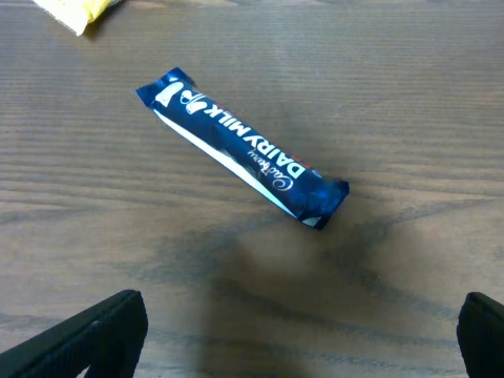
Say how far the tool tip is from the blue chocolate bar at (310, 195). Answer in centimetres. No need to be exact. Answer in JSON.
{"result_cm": 10}
